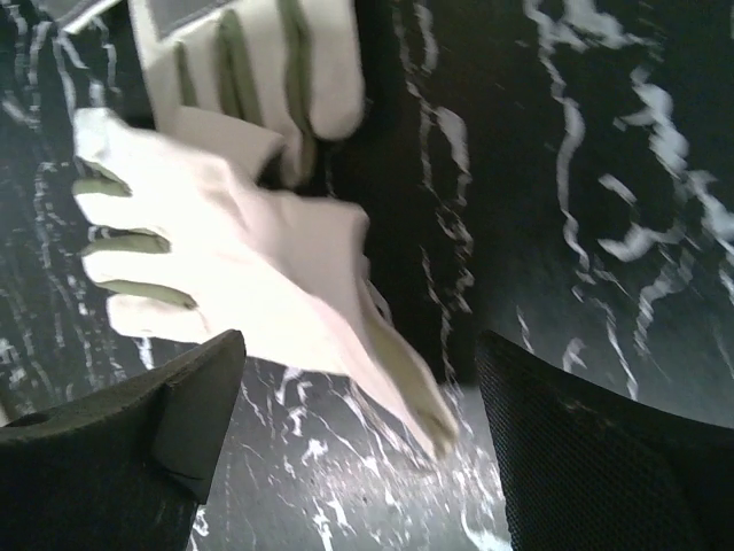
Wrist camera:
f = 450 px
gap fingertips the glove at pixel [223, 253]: 104 millimetres
